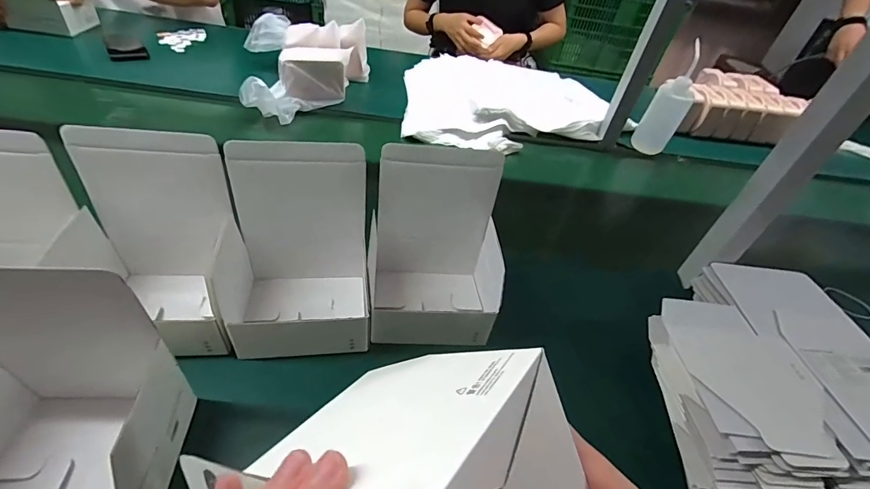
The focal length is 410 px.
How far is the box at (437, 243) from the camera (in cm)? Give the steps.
Edge pixels: (438, 146), (438, 345)
True span ≈ 23.2 cm
Apparent span = 345 − 146 = 199 px
Distance = focal length × true span / apparent span = 410 × 23.2 / 199 = 47.8 cm
